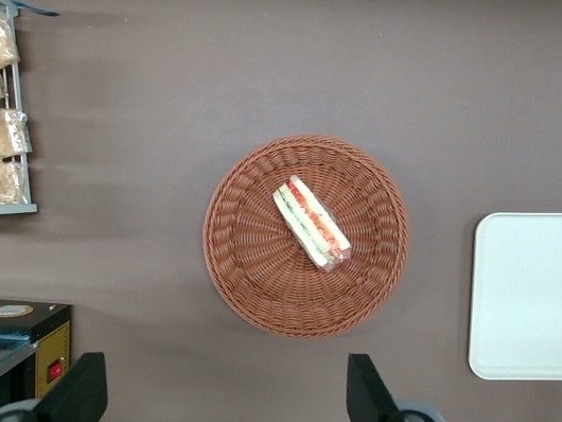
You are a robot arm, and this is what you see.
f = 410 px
the sandwich left/right of gripper	Right
TCP approach distance the sandwich	38.0 cm
